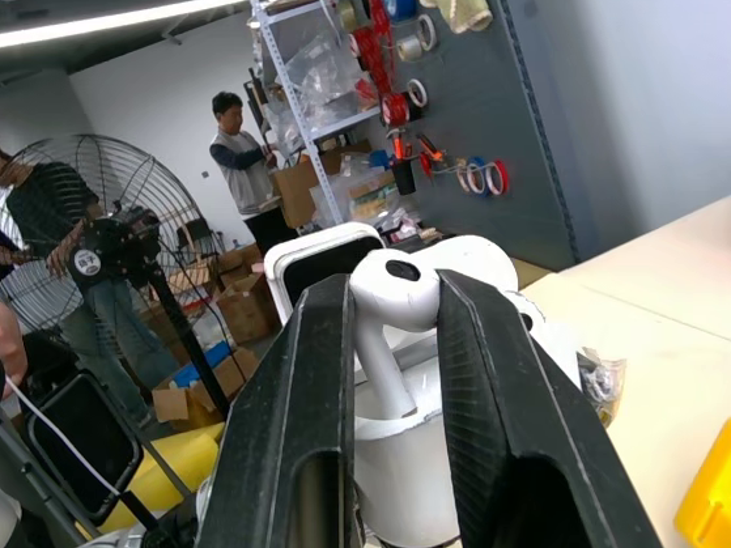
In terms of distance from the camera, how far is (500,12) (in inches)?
36.50

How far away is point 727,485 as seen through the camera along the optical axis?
0.817ft

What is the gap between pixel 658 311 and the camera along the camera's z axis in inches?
21.77

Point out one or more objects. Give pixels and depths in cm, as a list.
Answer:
- case (396, 470): 10.3 cm
- earbuds (391, 284): 9.3 cm

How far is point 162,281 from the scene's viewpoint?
117.2cm

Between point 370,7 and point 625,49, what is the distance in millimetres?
655

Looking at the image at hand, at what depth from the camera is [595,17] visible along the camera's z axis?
93.2 centimetres

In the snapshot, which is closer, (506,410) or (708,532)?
(506,410)

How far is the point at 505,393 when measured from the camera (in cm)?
6.4

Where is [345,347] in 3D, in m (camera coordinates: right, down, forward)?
(-0.003, 0.010, 0.070)

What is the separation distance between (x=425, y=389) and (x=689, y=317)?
0.512 metres

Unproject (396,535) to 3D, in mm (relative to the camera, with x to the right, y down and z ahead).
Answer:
(7, 55, 111)

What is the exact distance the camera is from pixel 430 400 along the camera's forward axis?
10.7 cm

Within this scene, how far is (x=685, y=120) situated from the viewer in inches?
35.08

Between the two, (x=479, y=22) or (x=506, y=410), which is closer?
(x=506, y=410)

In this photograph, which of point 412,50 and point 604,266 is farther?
point 412,50

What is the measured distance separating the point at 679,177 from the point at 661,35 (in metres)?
0.252
